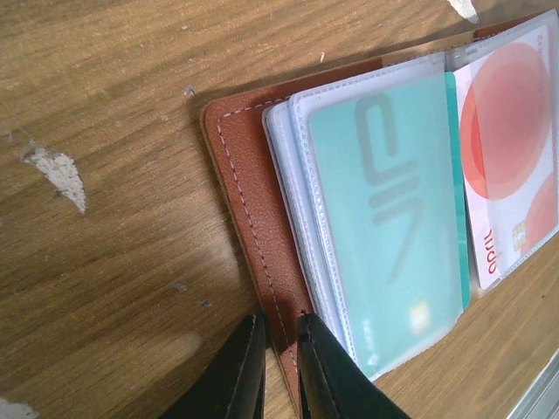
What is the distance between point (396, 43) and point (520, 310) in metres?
0.15

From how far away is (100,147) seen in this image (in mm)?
72

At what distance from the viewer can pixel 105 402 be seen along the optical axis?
80mm

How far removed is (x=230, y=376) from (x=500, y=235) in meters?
0.12

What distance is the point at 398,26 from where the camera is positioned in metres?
0.11

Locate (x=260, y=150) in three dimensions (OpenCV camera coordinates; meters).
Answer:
(-0.004, -0.015, 0.084)

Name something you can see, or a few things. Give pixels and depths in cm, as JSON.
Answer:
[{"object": "white scrap", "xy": [56, 175], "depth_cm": 6.9}, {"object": "card holder", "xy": [249, 201], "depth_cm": 8.5}, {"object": "teal-green card", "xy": [394, 218], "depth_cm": 10.0}]

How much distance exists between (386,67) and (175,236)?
70 millimetres

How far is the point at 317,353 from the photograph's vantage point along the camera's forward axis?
7.0 centimetres

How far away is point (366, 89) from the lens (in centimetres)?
8.9

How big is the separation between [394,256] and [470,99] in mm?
56

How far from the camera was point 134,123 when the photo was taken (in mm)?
74

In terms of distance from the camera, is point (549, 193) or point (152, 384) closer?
point (152, 384)

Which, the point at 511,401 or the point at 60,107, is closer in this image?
the point at 60,107

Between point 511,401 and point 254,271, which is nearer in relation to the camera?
point 254,271

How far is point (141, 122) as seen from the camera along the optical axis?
75mm

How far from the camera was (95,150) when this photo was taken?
7.1 cm

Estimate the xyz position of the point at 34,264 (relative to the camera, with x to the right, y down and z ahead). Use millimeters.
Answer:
(-50, 10, 69)
